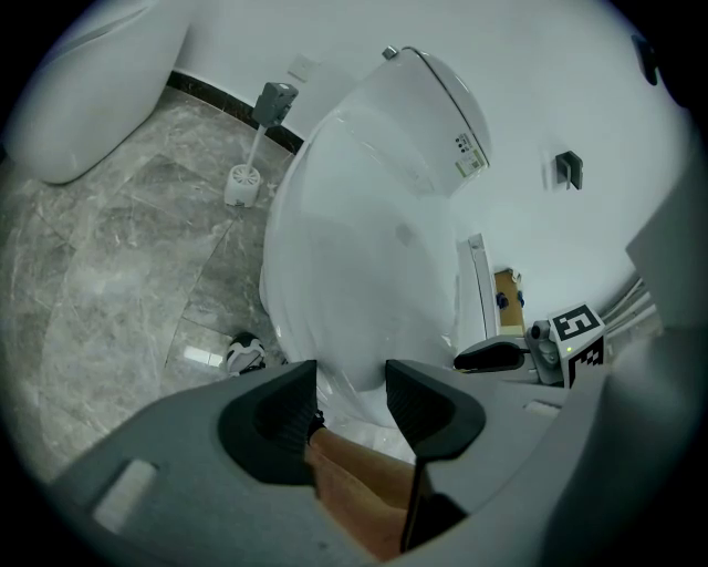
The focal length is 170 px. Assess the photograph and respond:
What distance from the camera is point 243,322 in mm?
415

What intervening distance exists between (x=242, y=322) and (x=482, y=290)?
3.089 feet

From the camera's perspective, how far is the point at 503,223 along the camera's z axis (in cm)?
78.3

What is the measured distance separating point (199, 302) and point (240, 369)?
0.205 m

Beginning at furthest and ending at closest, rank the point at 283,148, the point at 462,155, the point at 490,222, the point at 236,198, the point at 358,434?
the point at 490,222 > the point at 283,148 > the point at 358,434 > the point at 236,198 > the point at 462,155

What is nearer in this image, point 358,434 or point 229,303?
point 229,303

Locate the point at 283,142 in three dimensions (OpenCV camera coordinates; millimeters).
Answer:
(-328, -658, 620)

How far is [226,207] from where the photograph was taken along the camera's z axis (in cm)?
43.9

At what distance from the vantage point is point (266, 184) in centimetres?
55.5

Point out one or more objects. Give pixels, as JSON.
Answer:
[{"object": "lid", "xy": [354, 255]}]

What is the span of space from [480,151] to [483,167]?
4.8cm

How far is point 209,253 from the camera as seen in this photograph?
0.388 meters

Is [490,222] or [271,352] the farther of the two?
[490,222]

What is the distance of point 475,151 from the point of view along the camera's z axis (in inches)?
12.44

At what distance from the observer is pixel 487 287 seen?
64.1 centimetres

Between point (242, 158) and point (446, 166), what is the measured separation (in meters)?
0.724

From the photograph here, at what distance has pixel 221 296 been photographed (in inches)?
15.40

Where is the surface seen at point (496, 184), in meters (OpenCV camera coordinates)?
(0.715, -0.485, 0.611)
